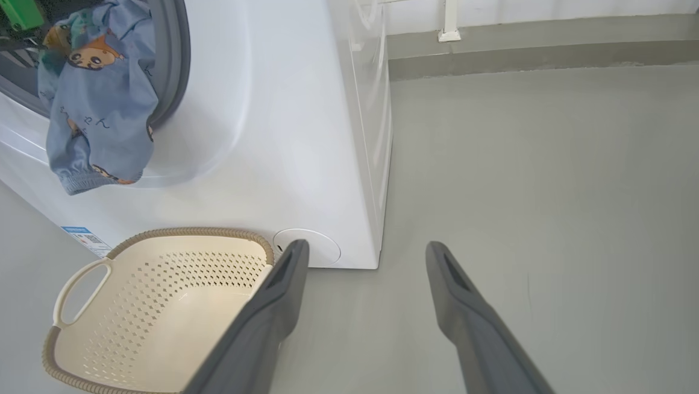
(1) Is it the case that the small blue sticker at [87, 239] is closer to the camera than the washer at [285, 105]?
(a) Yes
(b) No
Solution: b
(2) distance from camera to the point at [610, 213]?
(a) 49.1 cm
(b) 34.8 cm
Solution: a
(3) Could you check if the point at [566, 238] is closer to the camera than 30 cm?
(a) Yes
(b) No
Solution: b
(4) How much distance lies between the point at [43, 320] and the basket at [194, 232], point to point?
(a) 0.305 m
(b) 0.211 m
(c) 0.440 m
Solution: c
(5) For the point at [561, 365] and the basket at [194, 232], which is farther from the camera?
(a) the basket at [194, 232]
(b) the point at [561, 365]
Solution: a
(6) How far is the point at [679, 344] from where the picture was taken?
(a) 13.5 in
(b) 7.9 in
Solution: a
